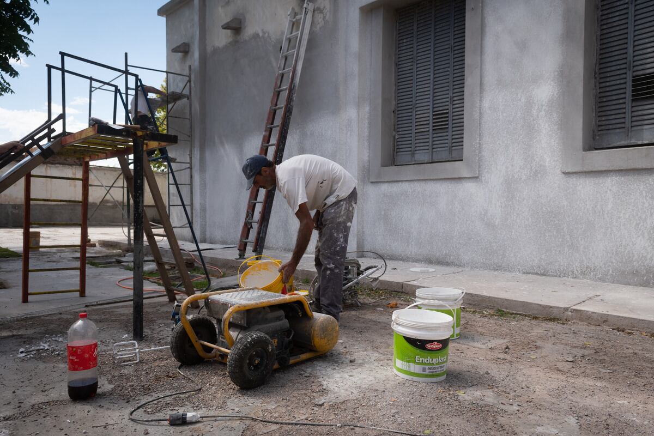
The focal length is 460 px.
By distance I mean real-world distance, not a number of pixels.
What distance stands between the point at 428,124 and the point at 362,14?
2297mm

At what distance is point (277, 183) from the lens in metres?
4.04

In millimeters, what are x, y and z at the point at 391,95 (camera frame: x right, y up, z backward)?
(1122, 2154, -8109)

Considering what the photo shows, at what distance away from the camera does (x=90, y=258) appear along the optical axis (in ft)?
32.9

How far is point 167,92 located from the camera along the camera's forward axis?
1211cm

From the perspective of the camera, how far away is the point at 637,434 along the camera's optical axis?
231 centimetres

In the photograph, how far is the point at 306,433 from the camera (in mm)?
2348

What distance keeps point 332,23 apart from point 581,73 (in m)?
4.56

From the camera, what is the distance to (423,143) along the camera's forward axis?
770 centimetres

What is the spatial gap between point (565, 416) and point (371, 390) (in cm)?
108

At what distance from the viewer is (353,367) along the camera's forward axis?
3.30 metres

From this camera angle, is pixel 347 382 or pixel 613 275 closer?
pixel 347 382

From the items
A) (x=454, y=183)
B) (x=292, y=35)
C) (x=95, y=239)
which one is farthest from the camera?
(x=95, y=239)

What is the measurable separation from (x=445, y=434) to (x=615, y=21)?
5760mm

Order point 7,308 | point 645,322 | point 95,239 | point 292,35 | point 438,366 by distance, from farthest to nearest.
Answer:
point 95,239
point 292,35
point 7,308
point 645,322
point 438,366

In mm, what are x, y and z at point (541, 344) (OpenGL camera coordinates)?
(1767, -1044, -3812)

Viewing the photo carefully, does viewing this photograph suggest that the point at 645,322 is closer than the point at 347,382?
No

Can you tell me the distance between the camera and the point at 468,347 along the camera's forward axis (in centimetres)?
375

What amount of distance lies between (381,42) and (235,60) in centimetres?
433

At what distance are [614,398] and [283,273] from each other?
2362 millimetres

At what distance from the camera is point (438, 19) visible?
747 centimetres

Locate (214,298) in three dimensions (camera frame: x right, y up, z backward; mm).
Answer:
(-777, -555, -3195)

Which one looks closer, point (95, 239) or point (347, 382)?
point (347, 382)
